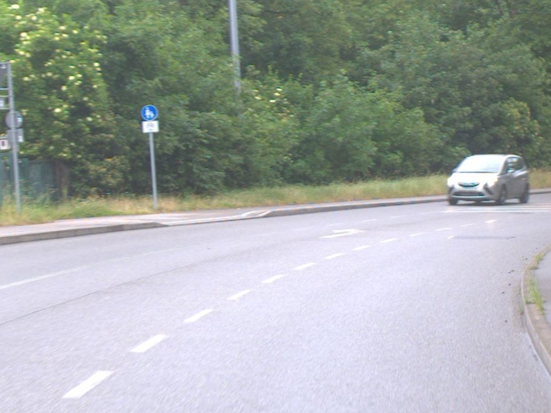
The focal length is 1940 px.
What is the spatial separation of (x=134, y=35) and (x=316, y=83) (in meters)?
23.0

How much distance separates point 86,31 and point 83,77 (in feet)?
5.18

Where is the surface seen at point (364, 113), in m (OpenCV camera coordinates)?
(3.55, -3.68, 77.70)

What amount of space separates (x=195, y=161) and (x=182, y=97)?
214 cm

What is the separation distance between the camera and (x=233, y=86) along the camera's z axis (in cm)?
6082

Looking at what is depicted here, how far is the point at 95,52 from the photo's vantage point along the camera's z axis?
175 feet

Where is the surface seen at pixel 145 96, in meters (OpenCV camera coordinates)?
(-3.76, -3.15, 55.79)

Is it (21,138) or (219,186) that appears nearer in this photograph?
(21,138)

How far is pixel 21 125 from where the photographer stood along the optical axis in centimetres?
5339

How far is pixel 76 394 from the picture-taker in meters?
12.6

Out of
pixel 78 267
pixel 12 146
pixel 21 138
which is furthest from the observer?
pixel 21 138

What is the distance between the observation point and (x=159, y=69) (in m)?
56.7

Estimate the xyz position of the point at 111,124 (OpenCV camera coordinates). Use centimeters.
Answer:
(-463, -231, 5437)

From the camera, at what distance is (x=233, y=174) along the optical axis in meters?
60.3

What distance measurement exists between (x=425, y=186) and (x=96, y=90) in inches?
904

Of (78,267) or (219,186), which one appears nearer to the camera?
(78,267)

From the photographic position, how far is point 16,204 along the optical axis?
4316 centimetres

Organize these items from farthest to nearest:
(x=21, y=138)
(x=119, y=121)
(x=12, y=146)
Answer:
(x=119, y=121) → (x=21, y=138) → (x=12, y=146)

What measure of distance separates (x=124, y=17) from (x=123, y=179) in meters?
5.37

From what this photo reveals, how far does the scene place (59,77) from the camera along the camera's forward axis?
174ft

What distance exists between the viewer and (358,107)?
79.3 meters

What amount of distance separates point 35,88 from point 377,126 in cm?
2683

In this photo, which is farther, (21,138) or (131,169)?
(131,169)
